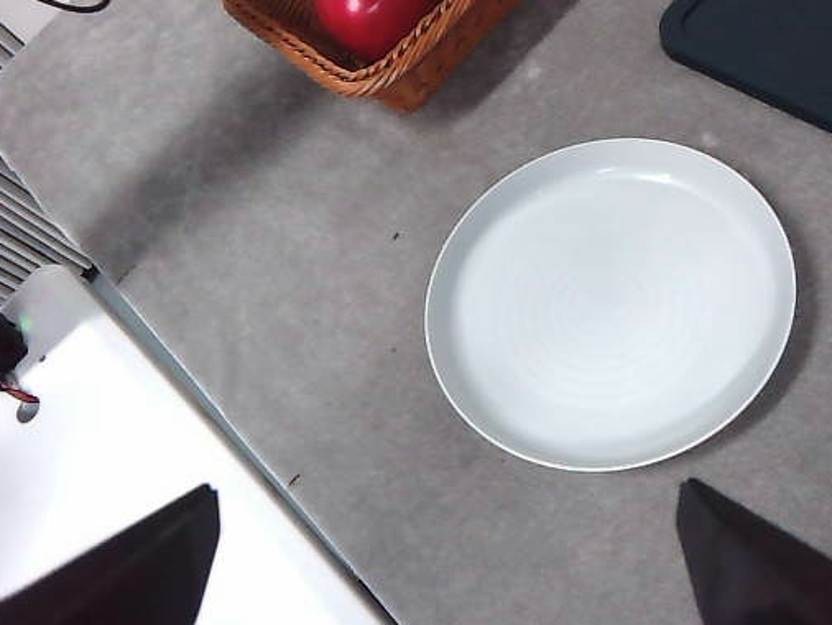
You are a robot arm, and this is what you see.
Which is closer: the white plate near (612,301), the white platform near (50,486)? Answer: The closer one is the white plate.
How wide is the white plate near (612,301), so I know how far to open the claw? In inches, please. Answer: My estimate is 7.3 inches.
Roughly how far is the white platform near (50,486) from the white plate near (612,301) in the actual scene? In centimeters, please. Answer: Around 37.5 centimeters, point to point.
